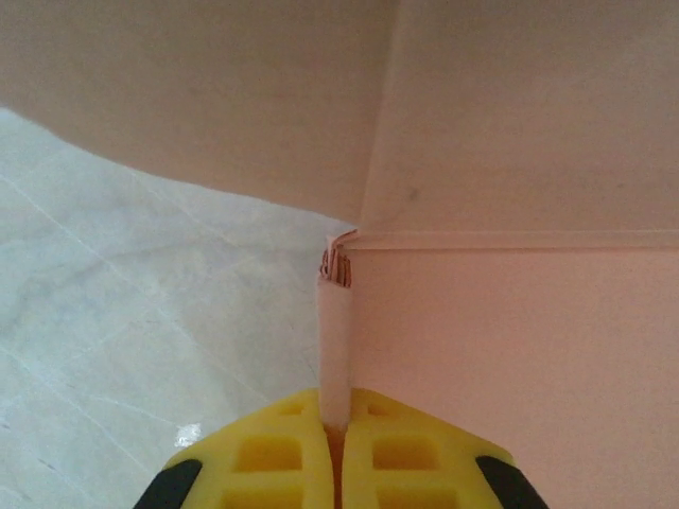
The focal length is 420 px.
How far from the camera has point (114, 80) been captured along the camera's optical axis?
4.55 inches

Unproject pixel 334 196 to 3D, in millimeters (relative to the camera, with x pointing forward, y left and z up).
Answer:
(132, 0, 19)

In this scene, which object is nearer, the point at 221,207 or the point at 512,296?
the point at 221,207

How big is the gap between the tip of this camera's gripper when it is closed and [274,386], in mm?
29

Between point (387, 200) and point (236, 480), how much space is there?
94 mm

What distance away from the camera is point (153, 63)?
0.376 ft

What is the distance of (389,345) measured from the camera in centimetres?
12.8

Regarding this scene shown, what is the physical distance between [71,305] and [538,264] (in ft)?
0.45

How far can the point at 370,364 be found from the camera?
0.419 ft

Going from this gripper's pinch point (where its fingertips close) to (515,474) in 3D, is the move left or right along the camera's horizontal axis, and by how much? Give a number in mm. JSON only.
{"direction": "right", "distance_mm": 25}

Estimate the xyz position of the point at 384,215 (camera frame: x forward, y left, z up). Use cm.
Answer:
(13.1, -1.6, 1.3)

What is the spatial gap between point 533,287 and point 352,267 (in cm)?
5.8

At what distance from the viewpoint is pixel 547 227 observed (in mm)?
130

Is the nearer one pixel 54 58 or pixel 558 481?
pixel 54 58

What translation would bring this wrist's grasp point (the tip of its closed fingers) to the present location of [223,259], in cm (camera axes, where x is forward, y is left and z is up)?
(1.8, 3.0, 3.4)

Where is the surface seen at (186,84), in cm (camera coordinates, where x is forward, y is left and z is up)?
(12.0, 4.3, 5.0)

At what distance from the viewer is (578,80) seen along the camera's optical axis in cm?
12.6

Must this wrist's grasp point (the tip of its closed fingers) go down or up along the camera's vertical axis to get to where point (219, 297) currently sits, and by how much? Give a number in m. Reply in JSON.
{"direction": "up", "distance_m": 0.024}

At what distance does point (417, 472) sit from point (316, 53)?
0.11m

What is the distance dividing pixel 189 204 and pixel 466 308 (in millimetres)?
87

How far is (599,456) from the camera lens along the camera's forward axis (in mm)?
130

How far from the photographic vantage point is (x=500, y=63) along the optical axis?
0.12m

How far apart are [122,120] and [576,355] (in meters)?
0.16

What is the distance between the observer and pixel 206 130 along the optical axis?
0.12m
